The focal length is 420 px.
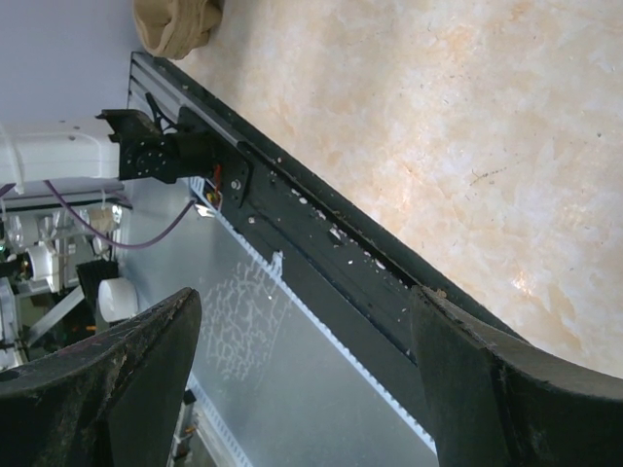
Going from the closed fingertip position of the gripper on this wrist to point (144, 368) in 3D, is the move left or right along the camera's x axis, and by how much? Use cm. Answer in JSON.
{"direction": "left", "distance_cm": 3.7}

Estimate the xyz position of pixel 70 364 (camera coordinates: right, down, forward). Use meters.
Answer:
(-0.046, 0.025, 0.081)

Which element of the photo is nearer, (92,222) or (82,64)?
(82,64)

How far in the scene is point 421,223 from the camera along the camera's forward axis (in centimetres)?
38.4

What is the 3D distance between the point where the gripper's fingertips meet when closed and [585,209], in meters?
0.239

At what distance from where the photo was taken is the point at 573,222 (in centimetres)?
29.3

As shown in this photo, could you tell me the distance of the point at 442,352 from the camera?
0.113 metres

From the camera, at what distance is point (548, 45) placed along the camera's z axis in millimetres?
286

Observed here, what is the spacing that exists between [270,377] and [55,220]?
0.569m

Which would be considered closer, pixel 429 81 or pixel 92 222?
pixel 429 81

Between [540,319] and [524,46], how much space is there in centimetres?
20.3

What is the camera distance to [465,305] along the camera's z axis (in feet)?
1.210

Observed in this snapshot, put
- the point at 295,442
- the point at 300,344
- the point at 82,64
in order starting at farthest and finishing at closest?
the point at 82,64
the point at 295,442
the point at 300,344

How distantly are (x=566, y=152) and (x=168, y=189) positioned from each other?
62.7cm

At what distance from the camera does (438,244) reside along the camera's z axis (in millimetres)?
375

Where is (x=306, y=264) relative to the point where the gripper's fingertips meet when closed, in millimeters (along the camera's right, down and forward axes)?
(-4, 15, 356)

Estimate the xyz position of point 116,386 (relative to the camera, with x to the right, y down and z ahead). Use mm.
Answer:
(-40, 31, 85)

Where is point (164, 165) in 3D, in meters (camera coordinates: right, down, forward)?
(-0.186, -0.086, 0.537)

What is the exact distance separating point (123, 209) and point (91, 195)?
0.074 metres

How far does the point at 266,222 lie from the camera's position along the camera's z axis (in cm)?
55.0

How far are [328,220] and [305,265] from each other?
6.9 cm

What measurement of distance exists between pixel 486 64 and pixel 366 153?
5.37 inches

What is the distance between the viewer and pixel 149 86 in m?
0.742

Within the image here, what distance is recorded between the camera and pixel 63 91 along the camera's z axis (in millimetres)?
733

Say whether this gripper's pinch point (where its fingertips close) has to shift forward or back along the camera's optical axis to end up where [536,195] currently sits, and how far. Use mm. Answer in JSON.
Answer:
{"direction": "forward", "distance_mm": 159}

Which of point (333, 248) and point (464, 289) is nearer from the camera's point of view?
point (464, 289)

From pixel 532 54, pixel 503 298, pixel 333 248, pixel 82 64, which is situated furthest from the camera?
pixel 82 64
